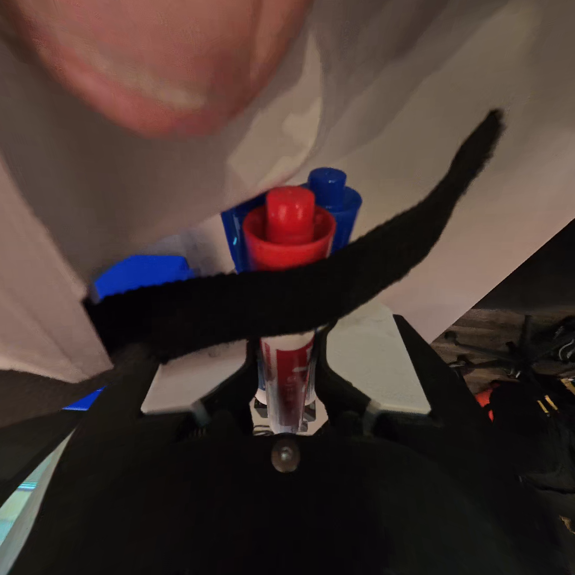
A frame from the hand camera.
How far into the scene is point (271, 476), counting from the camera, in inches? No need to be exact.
Roughly 2 inches

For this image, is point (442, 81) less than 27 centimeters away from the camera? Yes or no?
Yes

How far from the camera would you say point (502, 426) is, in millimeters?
Roughly 1153 millimeters

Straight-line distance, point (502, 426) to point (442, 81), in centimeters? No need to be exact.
Roughly 158 centimeters

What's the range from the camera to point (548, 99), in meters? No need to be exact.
Roughly 0.15 meters

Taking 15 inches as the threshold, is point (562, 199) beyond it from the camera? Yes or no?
No

